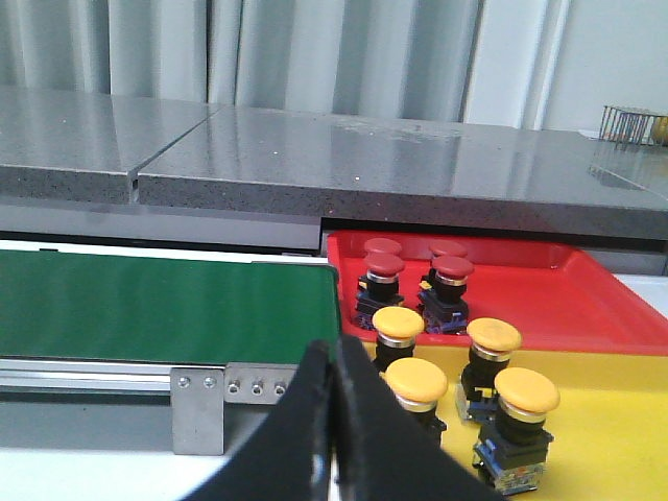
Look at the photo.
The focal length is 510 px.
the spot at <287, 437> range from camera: 75 mm
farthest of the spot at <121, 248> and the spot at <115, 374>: the spot at <121, 248>
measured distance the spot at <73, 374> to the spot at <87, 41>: 1019 mm
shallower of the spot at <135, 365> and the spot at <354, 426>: the spot at <354, 426>
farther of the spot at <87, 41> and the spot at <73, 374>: the spot at <87, 41>
